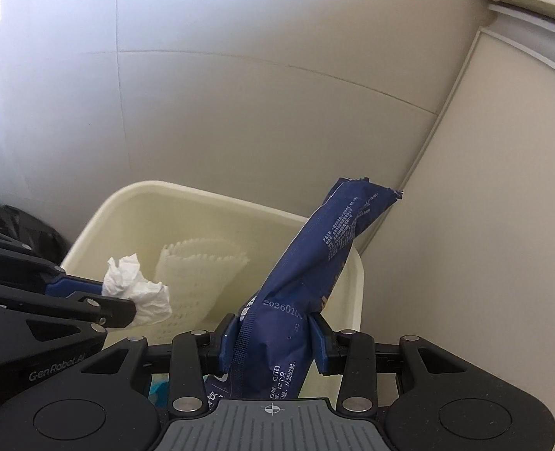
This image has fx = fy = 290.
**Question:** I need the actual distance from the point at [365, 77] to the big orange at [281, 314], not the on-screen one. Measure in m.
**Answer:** I can't spot any big orange.

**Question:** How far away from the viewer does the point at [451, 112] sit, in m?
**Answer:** roughly 0.23 m

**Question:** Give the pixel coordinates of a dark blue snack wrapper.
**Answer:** [311, 262]

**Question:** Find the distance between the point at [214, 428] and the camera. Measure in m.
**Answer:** roughly 0.05 m

